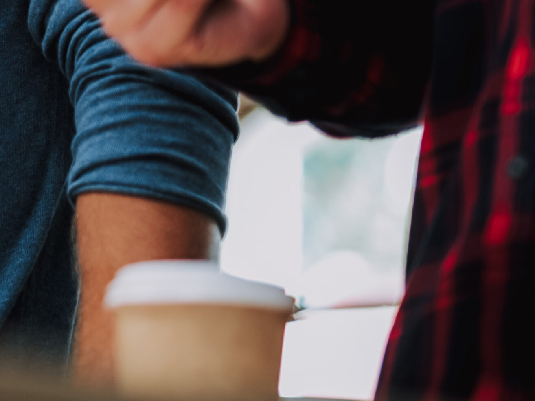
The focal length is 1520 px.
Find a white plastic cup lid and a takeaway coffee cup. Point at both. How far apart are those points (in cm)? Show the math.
White plastic cup lid: at (189, 286), depth ≈ 71.4 cm
Takeaway coffee cup: at (198, 333), depth ≈ 71.0 cm
Difference across the image ≈ 2.2 cm
Depth difference = 71.4 − 71.0 = 0.4 cm
Straight-line distance = √(difference across the image² + depth difference²) = √(2.2² + 0.4²) = 2.2 cm
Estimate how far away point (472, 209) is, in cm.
90.3
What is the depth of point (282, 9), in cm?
101.3
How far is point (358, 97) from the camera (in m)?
1.075
